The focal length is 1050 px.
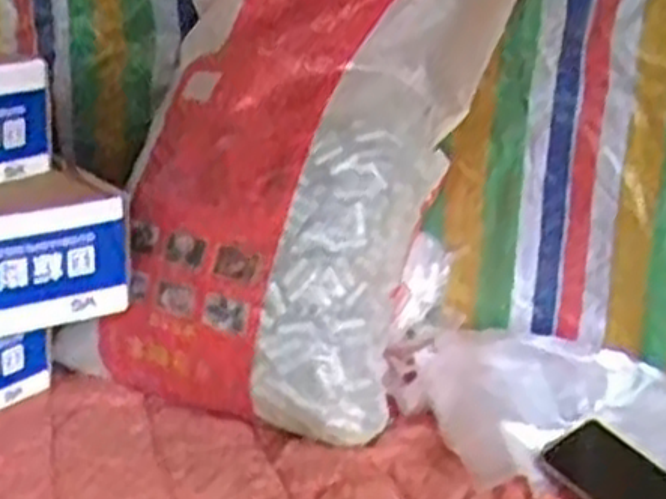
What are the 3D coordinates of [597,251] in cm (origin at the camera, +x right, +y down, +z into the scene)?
(25.8, 0.2, 101.3)

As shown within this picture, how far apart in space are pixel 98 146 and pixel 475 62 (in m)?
0.452

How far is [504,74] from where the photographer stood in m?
0.968

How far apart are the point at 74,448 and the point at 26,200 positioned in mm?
227

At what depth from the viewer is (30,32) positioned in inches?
45.30

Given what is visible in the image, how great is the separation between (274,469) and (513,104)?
399mm

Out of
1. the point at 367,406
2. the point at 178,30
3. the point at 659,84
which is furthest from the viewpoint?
the point at 178,30

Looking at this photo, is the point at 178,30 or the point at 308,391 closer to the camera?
the point at 308,391

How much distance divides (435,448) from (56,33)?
1.958 ft

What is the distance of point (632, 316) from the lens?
1.027 metres

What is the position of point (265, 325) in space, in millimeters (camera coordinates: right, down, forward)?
(-58, 65, 911)

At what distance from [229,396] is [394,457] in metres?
0.158

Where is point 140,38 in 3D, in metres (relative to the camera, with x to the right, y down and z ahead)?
(-0.196, -0.216, 1.080)

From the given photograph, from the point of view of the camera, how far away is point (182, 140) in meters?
0.916

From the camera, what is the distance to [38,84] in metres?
0.919

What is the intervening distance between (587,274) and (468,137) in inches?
7.15

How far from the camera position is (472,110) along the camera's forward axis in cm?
99.8

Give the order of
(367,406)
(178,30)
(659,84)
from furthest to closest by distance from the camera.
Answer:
(178,30)
(367,406)
(659,84)

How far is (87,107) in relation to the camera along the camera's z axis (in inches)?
45.30

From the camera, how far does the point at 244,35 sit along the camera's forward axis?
0.927 meters

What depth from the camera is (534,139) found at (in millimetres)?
985

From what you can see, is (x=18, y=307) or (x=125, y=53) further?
(x=125, y=53)
